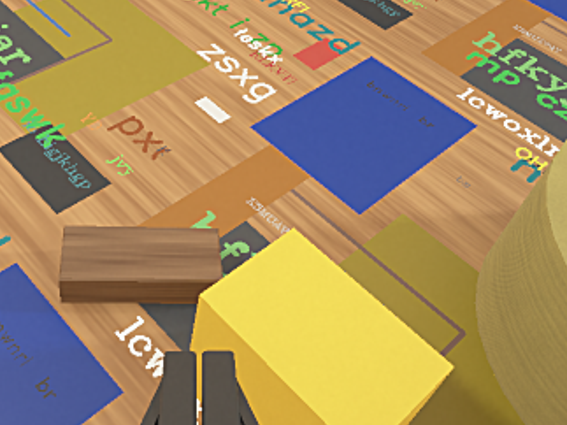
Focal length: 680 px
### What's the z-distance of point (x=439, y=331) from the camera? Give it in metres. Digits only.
0.219

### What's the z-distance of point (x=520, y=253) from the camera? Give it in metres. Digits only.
0.203

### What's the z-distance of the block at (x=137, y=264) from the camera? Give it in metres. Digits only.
0.197

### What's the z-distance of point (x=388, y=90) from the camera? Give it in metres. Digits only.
0.290

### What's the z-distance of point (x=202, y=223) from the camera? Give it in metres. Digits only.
0.227

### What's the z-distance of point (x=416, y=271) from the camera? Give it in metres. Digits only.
0.232

